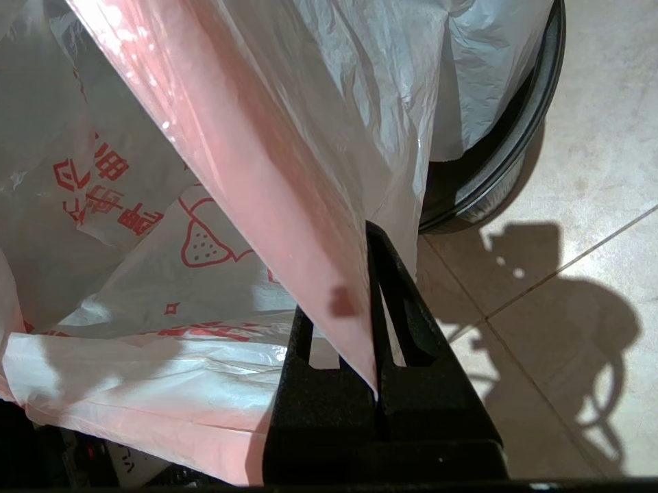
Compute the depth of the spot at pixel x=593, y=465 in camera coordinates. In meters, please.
0.463
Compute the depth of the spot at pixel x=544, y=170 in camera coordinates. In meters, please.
0.503
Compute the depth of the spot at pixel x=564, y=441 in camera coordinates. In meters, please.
0.476
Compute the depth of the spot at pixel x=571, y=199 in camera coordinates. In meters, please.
0.489
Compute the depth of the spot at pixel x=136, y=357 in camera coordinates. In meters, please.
0.160
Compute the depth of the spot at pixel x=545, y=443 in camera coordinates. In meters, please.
0.483
